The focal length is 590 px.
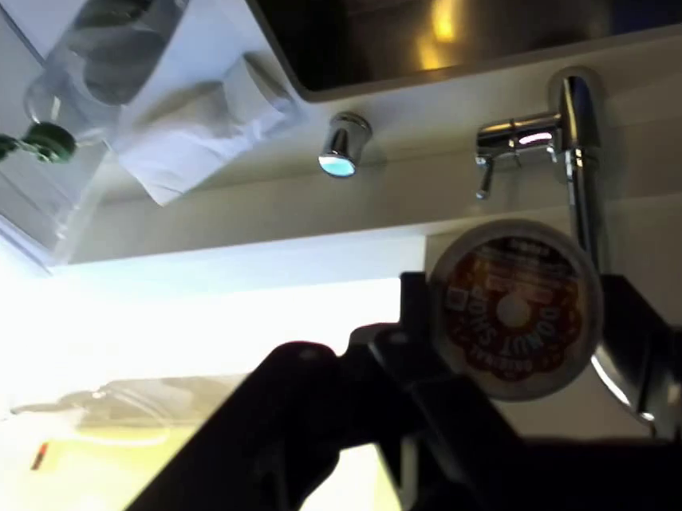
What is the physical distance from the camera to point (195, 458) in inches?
3.61

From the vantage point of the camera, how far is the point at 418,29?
0.73 m

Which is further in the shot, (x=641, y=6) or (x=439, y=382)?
(x=641, y=6)

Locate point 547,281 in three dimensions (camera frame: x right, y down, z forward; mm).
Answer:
(56, 7, 154)

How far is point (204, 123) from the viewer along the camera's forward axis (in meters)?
0.63

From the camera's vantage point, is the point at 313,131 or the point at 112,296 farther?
the point at 112,296

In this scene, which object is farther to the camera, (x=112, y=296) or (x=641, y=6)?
(x=112, y=296)

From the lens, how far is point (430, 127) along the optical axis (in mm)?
647

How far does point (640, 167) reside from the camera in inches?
22.27

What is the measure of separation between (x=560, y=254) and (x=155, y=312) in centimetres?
85.0

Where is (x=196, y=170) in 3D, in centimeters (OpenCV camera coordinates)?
(-15.6, -9.4, 66.1)

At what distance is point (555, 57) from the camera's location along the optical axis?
0.55 m

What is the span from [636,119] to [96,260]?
26.34 inches

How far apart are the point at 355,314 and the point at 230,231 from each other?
8.01 inches

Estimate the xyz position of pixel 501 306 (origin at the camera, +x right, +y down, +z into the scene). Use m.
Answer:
(0.044, 0.014, 0.156)

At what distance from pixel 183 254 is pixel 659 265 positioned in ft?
1.76

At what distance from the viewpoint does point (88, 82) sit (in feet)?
1.62

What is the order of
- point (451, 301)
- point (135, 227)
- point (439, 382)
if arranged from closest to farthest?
1. point (439, 382)
2. point (451, 301)
3. point (135, 227)

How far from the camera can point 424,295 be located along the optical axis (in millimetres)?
147

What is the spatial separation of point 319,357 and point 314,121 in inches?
22.60

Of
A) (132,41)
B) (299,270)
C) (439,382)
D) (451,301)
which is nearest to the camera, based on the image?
(439,382)

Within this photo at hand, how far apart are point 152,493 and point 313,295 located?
73.4 centimetres

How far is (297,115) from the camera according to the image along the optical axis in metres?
0.66
